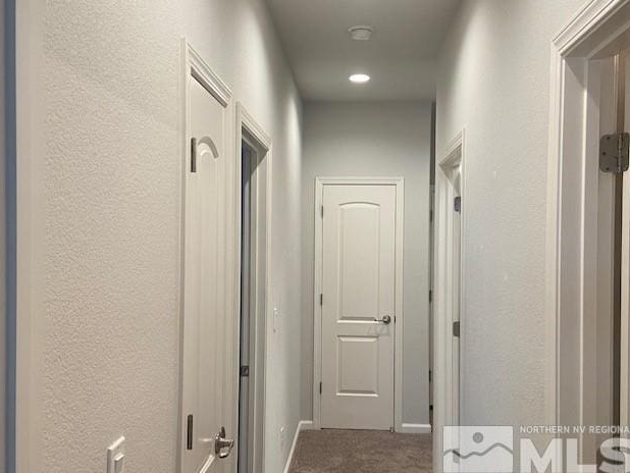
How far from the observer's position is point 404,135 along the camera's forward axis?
4.86m

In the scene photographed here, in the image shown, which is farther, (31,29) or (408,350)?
(408,350)

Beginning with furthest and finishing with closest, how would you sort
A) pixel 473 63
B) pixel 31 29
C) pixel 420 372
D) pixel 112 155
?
pixel 420 372 → pixel 473 63 → pixel 112 155 → pixel 31 29

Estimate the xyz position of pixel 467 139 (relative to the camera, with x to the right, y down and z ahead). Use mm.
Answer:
(689, -440, 2576)

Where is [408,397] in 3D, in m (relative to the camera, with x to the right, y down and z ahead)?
(0.80, 1.37, 4.88)

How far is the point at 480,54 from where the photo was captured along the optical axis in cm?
234

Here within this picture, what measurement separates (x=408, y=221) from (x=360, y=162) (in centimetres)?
65

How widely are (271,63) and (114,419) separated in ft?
7.77

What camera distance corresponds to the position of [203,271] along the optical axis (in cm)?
171

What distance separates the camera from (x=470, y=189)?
99.5 inches

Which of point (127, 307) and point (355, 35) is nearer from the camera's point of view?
point (127, 307)

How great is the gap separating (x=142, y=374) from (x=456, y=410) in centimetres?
229

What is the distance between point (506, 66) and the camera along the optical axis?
76.4 inches

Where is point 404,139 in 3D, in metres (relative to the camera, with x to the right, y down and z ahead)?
(0.76, -0.83, 4.86)

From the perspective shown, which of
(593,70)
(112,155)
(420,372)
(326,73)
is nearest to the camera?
(112,155)

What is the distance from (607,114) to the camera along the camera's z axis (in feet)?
4.45

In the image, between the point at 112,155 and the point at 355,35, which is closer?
the point at 112,155

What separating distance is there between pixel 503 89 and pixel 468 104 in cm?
61

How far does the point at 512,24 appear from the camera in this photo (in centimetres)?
187

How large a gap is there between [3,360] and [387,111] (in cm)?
445

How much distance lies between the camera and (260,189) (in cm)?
285

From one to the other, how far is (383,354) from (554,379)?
355 cm

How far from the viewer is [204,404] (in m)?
1.75
